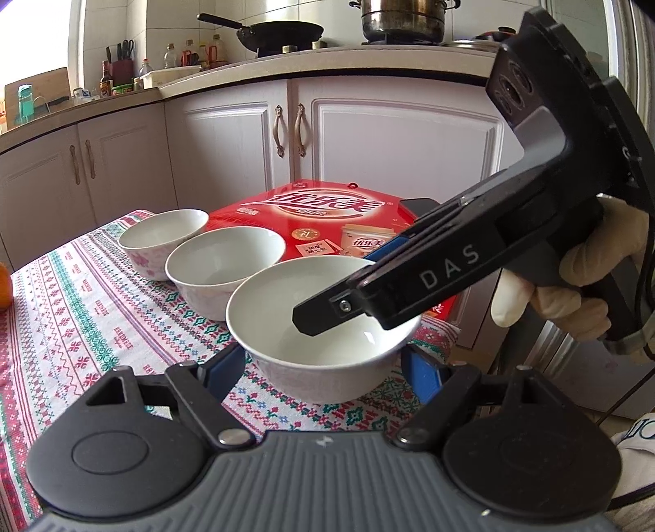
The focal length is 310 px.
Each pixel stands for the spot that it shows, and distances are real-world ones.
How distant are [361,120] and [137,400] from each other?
0.71 metres

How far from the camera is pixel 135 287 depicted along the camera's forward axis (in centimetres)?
30.0

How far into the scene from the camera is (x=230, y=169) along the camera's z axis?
3.024 ft

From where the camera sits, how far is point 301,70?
59.6cm

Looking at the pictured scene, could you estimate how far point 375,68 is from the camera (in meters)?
0.54

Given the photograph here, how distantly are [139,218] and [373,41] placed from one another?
0.77 metres

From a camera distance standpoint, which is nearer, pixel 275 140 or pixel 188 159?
pixel 275 140

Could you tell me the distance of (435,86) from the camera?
1.693 ft

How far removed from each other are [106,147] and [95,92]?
54.0 centimetres

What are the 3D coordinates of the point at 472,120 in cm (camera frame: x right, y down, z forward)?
(30.5, -31.7, 51.6)

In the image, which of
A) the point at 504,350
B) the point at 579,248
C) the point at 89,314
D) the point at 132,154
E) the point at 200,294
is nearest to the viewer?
the point at 579,248

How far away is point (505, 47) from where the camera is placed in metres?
0.08

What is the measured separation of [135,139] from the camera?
902mm

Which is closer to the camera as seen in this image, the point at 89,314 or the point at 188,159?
the point at 89,314

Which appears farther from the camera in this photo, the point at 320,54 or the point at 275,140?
the point at 275,140

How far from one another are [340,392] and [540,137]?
0.15 meters

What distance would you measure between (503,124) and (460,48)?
17.6 centimetres

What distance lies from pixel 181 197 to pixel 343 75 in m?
0.86

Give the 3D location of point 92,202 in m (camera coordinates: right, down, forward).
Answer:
(-0.828, -0.259, 0.838)

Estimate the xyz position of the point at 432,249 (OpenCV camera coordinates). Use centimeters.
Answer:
(3.5, -0.8, 9.3)

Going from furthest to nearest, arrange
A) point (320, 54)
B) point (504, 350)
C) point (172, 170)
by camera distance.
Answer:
point (172, 170)
point (504, 350)
point (320, 54)

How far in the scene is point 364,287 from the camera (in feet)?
0.34
